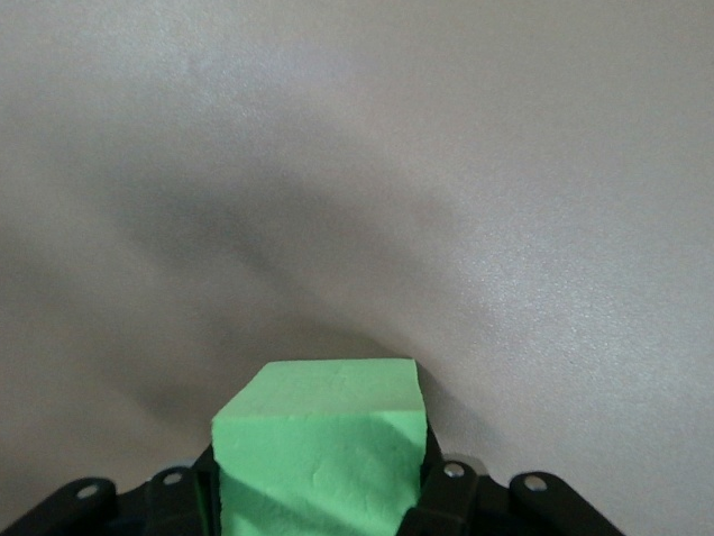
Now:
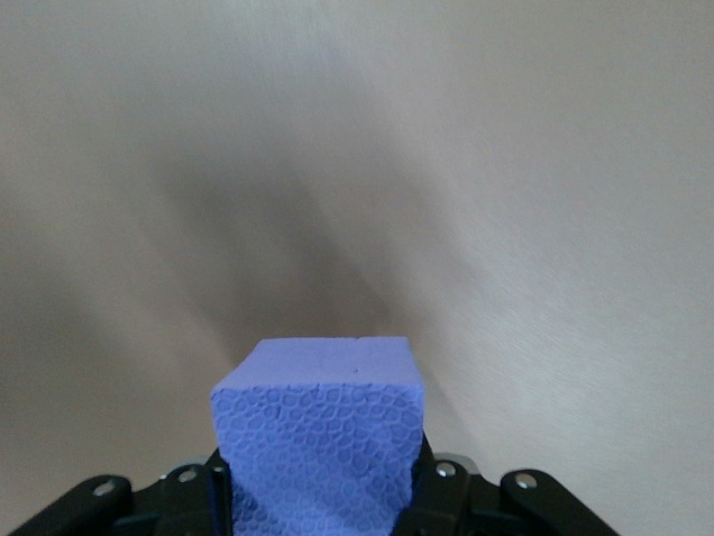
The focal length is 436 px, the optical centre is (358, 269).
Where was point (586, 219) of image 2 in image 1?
[575, 215]
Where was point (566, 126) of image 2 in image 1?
[514, 118]
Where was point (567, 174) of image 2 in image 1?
[535, 172]
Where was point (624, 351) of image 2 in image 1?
[675, 350]
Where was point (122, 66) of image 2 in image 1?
[2, 220]
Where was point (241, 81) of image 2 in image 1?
[136, 192]
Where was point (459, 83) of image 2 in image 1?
[376, 112]
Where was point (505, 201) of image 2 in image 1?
[476, 226]
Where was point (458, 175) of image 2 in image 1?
[412, 215]
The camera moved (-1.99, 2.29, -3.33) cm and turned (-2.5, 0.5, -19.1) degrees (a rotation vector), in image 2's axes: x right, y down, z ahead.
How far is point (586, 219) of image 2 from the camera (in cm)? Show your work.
Same point in image 1: (575, 215)
Lens distortion: small
Corrected for the turn = (575, 215) rotated by (2.5, -0.5, 19.1) degrees = (580, 270)
Disparity in y = 270 - 219 = 51 px
Pixels from centre = 270 - 269 = 1 px
Depth = (focal length · move down - pixels from centre · move ahead) / disparity = (436 · 2.29 - 1 · (-3.33)) / 51 = (998.44 - (-3.33)) / 51 = 1001.77 / 51 = 19.6 cm
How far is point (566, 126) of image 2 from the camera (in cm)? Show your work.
Same point in image 1: (514, 118)
Lens distortion: small
Corrected for the turn = (514, 118) rotated by (2.5, -0.5, 19.1) degrees = (556, 157)
Disparity in y = 157 - 126 = 31 px
Pixels from centre = 157 - 269 = -112 px
Depth = (focal length · move down - pixels from centre · move ahead) / disparity = (436 · 2.29 - (-112) · (-3.33)) / 31 = (998.44 - 372.96) / 31 = 625.48 / 31 = 20.2 cm
